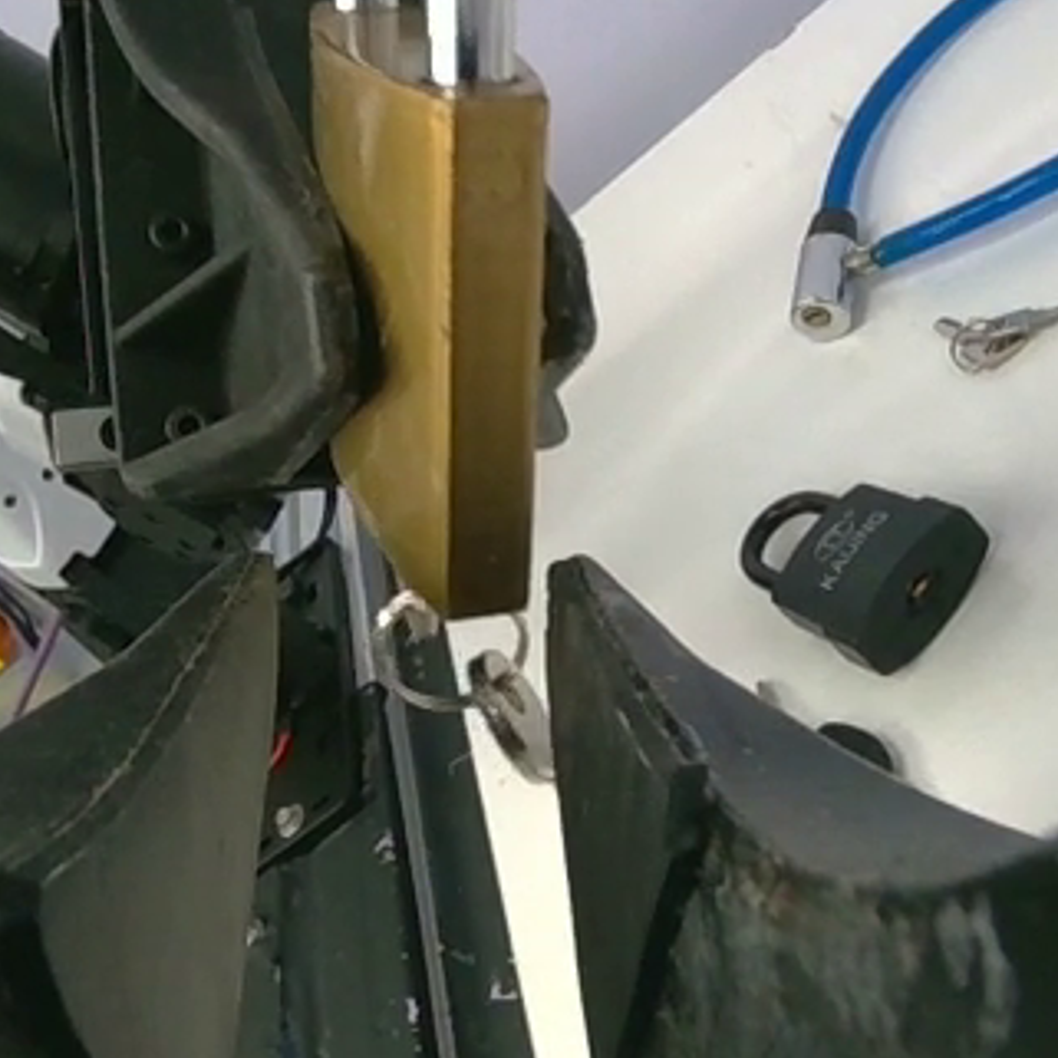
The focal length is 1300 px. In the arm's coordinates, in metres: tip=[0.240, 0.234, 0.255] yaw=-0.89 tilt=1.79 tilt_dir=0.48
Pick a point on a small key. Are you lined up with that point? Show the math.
Small key: at (987, 341)
Going straight down, the gripper lands at: (411, 581)
Error right in the image ≈ 0.069 m
Error up in the image ≈ 0.289 m
Image right, in the arm's axes = (cos(yaw), sin(yaw)) = (cos(-0.89), sin(-0.89)) = (0.629, -0.777)
Image up, in the arm's axes = (-sin(yaw), cos(yaw)) = (0.777, 0.629)
Move = error right × image right + error up × image up = 0.069 × (0.629, -0.777) + 0.289 × (0.777, 0.629) = (0.268, 0.128) m
Target = tip + move = (0.240, 0.234) + (0.268, 0.128) = (0.508, 0.362) m
Distance to move = √(0.268² + 0.128²) = 0.297 m
Lined up (within 0.02 m)? 0.297 ≥ 0.02, so no
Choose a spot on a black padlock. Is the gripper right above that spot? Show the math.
Black padlock: at (884, 568)
Going straight down, the gripper lands at: (411, 581)
Error right in the image ≈ 0.006 m
Error up in the image ≈ 0.190 m
Image right, in the arm's axes = (cos(yaw), sin(yaw)) = (cos(-0.89), sin(-0.89)) = (0.629, -0.777)
Image up, in the arm's axes = (-sin(yaw), cos(yaw)) = (0.777, 0.629)
Move = error right × image right + error up × image up = 0.006 × (0.629, -0.777) + 0.190 × (0.777, 0.629) = (0.151, 0.115) m
Target = tip + move = (0.240, 0.234) + (0.151, 0.115) = (0.391, 0.349) m
Distance to move = √(0.151² + 0.115²) = 0.190 m
Lined up (within 0.02 m)? 0.190 ≥ 0.02, so no
